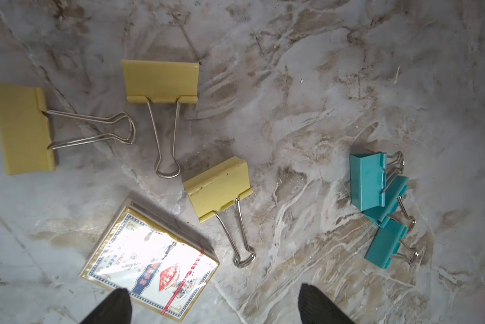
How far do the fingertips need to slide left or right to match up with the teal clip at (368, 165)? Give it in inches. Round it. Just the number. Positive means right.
6
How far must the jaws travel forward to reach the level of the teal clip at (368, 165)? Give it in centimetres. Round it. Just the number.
12
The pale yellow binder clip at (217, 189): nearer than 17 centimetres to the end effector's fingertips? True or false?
true
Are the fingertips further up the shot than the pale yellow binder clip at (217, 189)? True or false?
false
